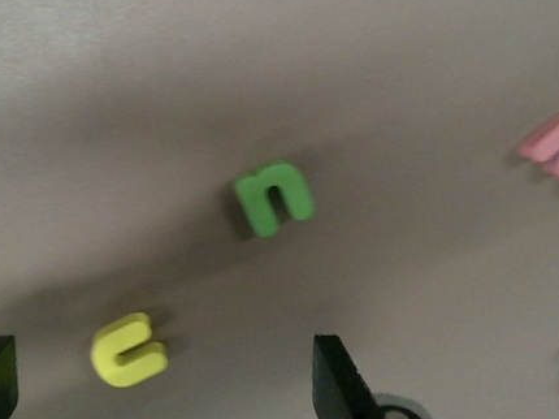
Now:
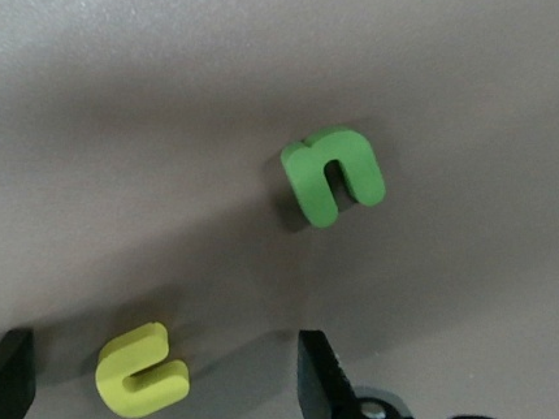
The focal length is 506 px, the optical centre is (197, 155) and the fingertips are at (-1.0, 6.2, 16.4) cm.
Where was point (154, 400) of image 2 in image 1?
[138, 372]
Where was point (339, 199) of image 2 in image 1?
[279, 215]
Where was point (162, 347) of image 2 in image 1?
[145, 331]
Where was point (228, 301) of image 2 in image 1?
[196, 294]
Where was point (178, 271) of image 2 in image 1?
[156, 270]
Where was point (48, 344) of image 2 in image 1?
[48, 322]
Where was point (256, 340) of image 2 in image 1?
[220, 325]
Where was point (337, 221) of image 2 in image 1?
[277, 232]
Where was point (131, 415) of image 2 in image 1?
[120, 384]
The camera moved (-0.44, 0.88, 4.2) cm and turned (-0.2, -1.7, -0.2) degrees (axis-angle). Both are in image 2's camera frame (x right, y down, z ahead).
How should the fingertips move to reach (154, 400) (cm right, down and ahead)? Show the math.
In image 1: (138, 372)
Lens distortion: small
Corrected for the turn = (138, 372) rotated by (0.2, 1.7, 0.2) degrees = (152, 369)
Shift in y = 369 - 400 = -31 px
Pixels from centre = 369 - 155 = 214 px
Depth = (focal length * move down - pixels from centre * move ahead) / shift = (506 * 0.88 - 214 * 4.2) / (-31) = (445.28 - 898.8) / (-31) = -453.52 / (-31) = 14.6 cm
Right of the camera = (x - centre x) * depth / focal length = (154 - 197) * 14.6 / 506 = -1.2 cm
Down from the camera = (y - centre y) * depth / focal length = (400 - 155) * 14.6 / 506 = 7.1 cm
Offset = (right, down, depth) - fingertips = (-1.2, 7.1, 14.6) - (-1.0, 6.2, 16.4) = (-0.2, 0.9, -1.8) cm
If I closed now, would that point be between the fingertips? yes
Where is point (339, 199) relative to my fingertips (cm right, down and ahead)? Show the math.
In image 1: (279, 215)
Lens distortion: small
Corrected for the turn = (279, 215) rotated by (0.2, 1.7, 0.2) degrees = (294, 214)
Shift in x = 294 - 339 = -45 px
Pixels from centre = 294 - 197 = 97 px
Depth = (focal length * move right - pixels from centre * move ahead) / shift = (506 * (-0.44) - 97 * 4.2) / (-45) = (-222.64 - 407.4) / (-45) = -630.04 / (-45) = 14.0 cm
Right of the camera = (x - centre x) * depth / focal length = (339 - 197) * 14.0 / 506 = 3.9 cm
Down from the camera = (y - centre y) * depth / focal length = (199 - 155) * 14.0 / 506 = 1.2 cm
Offset = (right, down, depth) - fingertips = (3.9, 1.2, 14.0) - (-1.0, 6.2, 16.4) = (4.9, -5.0, -2.4) cm
If I closed now, would that point be between the fingertips? no
